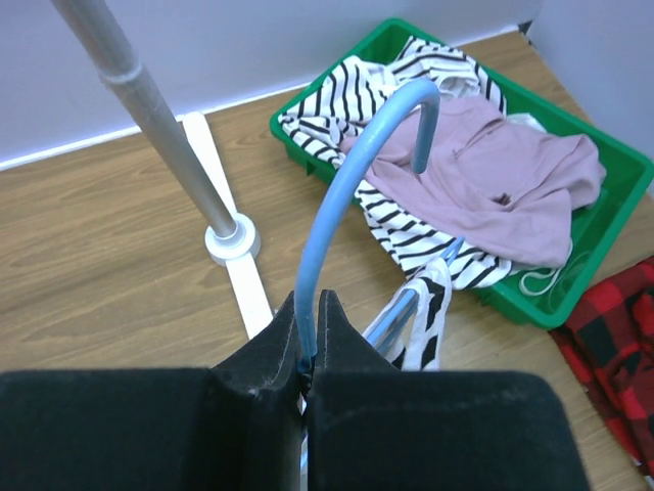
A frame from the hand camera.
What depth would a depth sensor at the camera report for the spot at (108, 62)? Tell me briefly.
Somewhere near 0.217 m.
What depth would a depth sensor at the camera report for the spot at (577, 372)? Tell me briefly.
Somewhere near 0.403 m.
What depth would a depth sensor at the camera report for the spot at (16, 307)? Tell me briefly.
Somewhere near 0.434 m.
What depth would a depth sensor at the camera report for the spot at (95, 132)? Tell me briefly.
Somewhere near 0.525 m.
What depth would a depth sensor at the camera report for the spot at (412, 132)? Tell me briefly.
Somewhere near 0.475 m.
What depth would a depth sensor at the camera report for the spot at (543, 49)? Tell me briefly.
Somewhere near 0.631 m.
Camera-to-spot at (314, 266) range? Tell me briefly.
Maybe 0.096 m.
